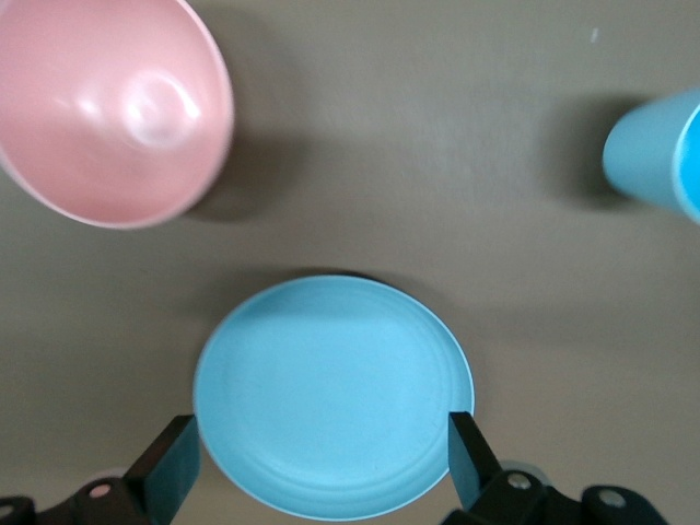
If a marble started at the blue cup seen at 652,147 and rolled straight toward the right edge of the photo, would it cross the photo's centre line?
No.

Taking the gripper as zero, is the blue cup seen at 652,147's sideways error toward the camera's right or left?
Right.

